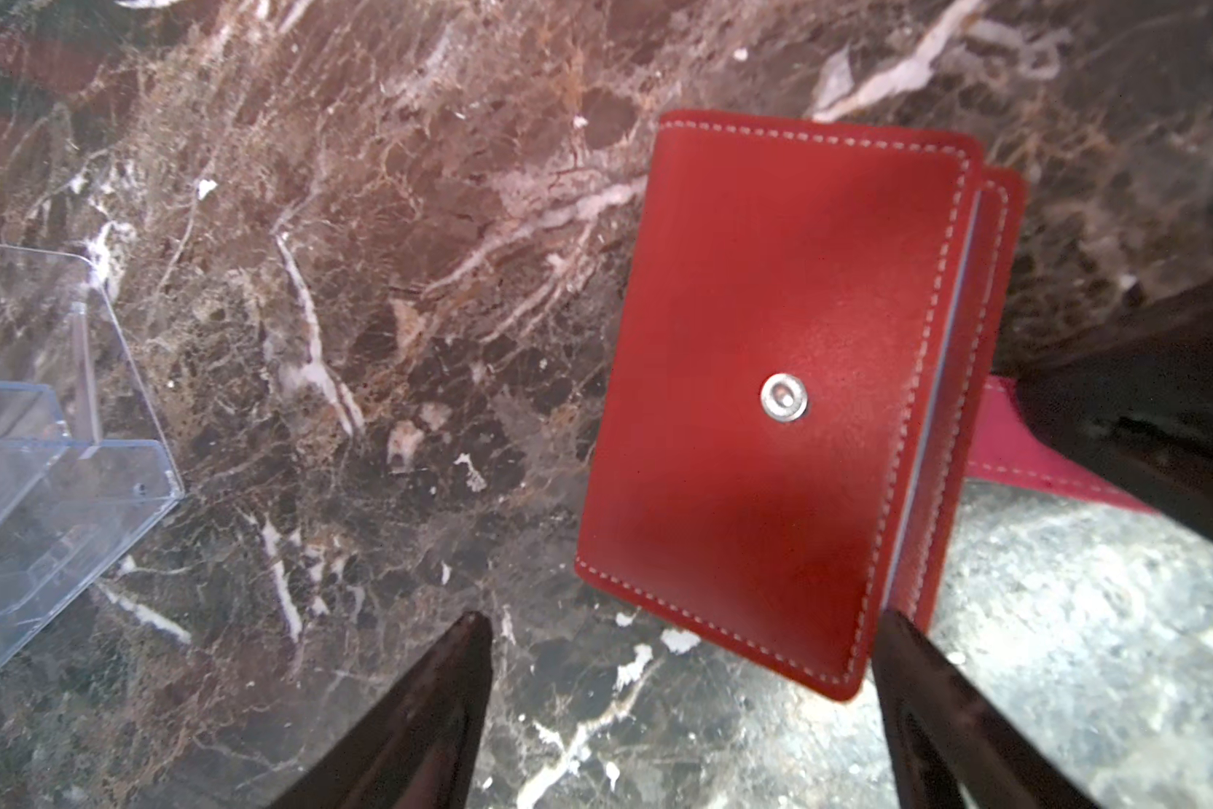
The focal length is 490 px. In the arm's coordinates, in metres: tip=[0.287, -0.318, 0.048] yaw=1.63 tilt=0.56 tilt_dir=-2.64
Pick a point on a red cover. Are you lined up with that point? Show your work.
Red cover: pixel (809, 242)
Going straight down, the gripper lands at: (692, 609)
Offset right in the picture ≈ 0.025 m
Offset up in the picture ≈ 0.072 m
Picture right, in the arm's axes = (cos(yaw), sin(yaw)) = (cos(1.63), sin(1.63)) = (-0.059, 0.998)
Picture up, in the arm's axes = (-sin(yaw), cos(yaw)) = (-0.998, -0.059)
Move = offset right × picture right + offset up × picture up = 0.025 × (-0.059, 0.998) + 0.072 × (-0.998, -0.059) = (-0.073, 0.021) m
New position = tip + move = (0.287, -0.318) + (-0.073, 0.021) = (0.214, -0.297) m
Length of the move = √((-0.073)² + 0.021²) = 0.076 m
Lined up (within 0.02 m)? 0.076 ≥ 0.02, so no
